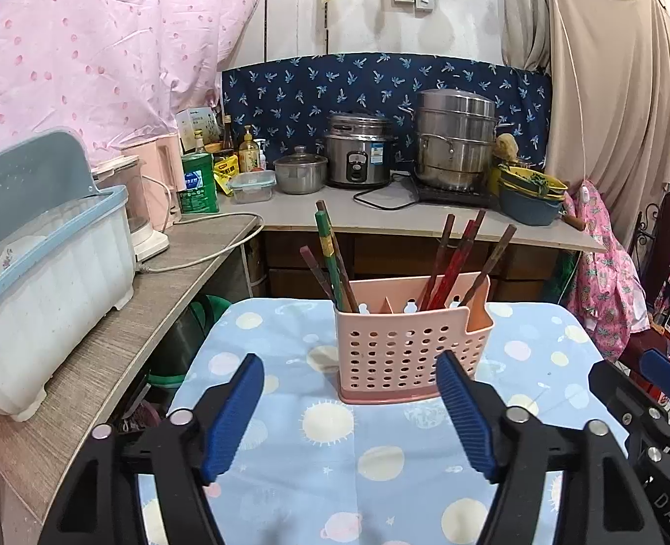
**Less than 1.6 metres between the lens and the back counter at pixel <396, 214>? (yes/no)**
yes

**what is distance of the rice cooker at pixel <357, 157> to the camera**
about 0.95 metres

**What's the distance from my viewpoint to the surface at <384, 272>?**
about 0.92 metres

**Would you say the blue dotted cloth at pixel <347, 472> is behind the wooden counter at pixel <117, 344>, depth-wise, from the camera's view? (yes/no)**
no

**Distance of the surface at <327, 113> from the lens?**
about 1.14 metres

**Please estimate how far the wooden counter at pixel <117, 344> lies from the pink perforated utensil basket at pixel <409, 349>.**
about 0.40 metres

